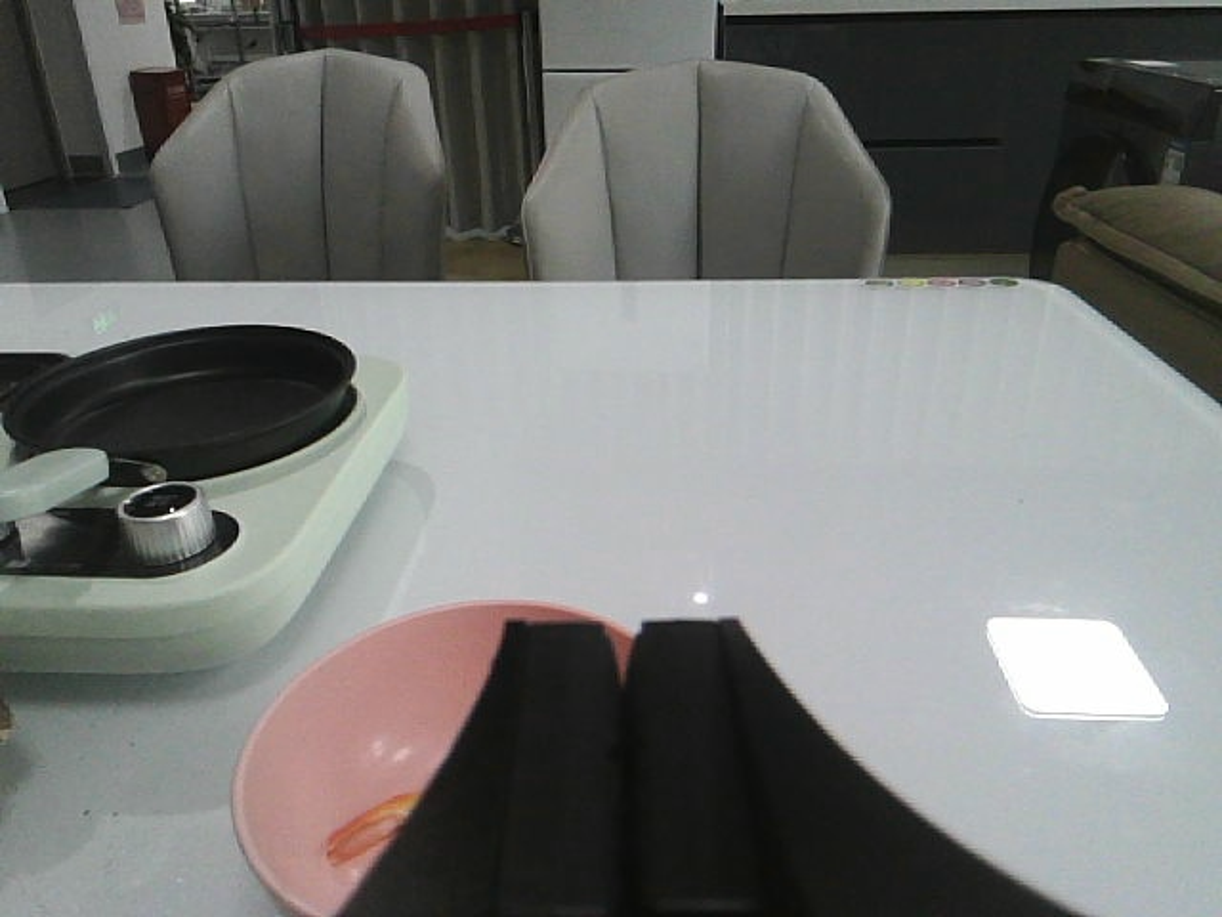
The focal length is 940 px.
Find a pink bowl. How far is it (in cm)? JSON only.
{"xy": [354, 734], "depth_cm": 31.6}
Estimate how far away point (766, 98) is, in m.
1.272
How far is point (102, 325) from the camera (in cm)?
81.7
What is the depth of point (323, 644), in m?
0.413
